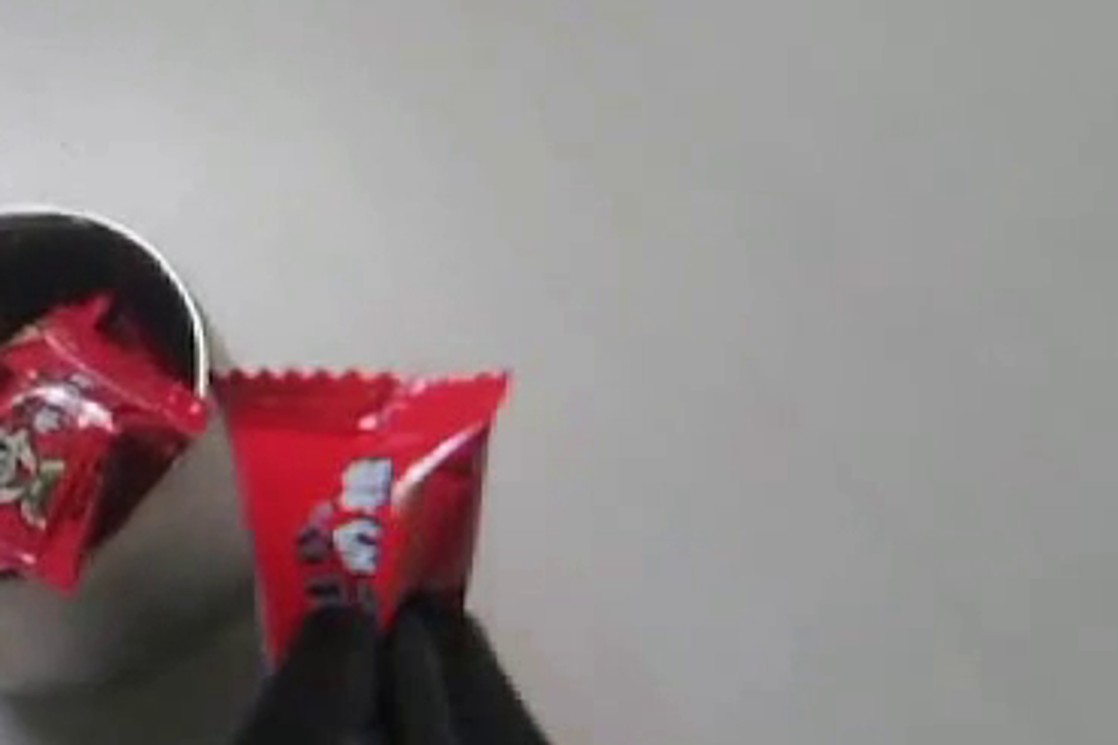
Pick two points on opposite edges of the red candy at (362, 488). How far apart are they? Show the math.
Physical span ≈ 1.9 cm
Edges: (362, 377), (362, 607)
Apparent span = 607 - 377 = 230 px
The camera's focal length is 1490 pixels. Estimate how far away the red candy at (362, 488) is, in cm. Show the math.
Depth = focal length * physical span / apparent span = 1490 * 1.9 / 230 = 12.3 cm
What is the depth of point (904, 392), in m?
0.31
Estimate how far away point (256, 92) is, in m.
0.36
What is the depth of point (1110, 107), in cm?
34.4
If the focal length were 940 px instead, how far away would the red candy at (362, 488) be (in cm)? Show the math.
Depth = focal length * physical span / apparent span = 940 * 1.9 / 230 = 7.8 cm
